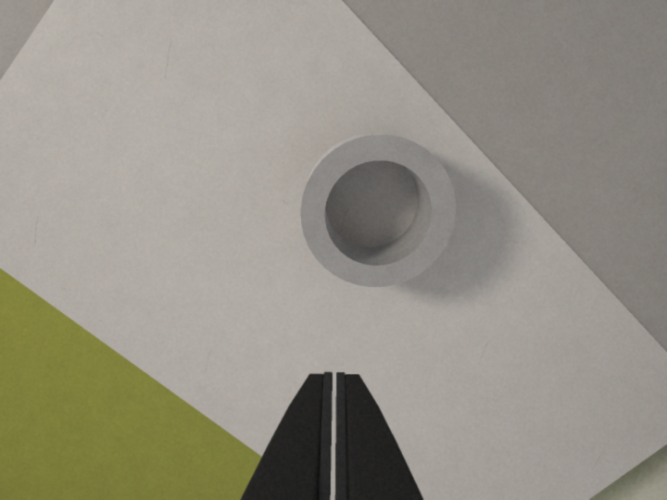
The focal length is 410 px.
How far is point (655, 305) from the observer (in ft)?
1.216

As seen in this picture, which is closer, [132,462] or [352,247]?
[352,247]

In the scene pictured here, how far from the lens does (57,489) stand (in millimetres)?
1227

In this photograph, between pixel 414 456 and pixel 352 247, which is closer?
pixel 352 247

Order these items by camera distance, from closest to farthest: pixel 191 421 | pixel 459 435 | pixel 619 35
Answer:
pixel 619 35 → pixel 459 435 → pixel 191 421

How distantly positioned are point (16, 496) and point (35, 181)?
1398 millimetres

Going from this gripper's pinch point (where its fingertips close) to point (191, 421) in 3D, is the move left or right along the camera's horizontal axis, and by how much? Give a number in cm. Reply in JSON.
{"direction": "left", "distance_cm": 40.3}

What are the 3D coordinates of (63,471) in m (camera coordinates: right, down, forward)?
(-0.793, 0.651, 1.209)

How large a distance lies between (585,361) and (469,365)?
108 mm

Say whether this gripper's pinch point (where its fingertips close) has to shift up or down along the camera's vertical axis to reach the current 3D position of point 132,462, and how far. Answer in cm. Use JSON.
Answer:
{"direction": "down", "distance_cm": 58.5}

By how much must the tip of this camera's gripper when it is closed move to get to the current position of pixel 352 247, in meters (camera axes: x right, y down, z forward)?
(0.015, -0.038, 0.226)

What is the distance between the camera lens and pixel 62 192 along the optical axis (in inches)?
13.03

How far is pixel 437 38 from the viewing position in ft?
1.000

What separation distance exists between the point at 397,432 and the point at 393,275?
190mm

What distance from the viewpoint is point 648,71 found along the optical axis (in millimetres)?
314

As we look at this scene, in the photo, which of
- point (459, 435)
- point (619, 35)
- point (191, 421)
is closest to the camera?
point (619, 35)

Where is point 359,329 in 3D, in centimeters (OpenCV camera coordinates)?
(2.4, 7.1, 37.1)

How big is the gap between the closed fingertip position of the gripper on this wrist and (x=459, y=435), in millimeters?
354

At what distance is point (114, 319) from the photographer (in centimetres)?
36.4

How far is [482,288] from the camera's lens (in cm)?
36.1

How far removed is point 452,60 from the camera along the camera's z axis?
309 millimetres

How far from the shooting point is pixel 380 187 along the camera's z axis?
334 mm

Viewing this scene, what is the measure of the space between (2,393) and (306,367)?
119.1 centimetres

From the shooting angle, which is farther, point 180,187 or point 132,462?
point 132,462

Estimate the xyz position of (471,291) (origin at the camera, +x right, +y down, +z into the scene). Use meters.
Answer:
(0.121, 0.036, 0.362)

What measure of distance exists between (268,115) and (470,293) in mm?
226

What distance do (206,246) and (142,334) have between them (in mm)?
104
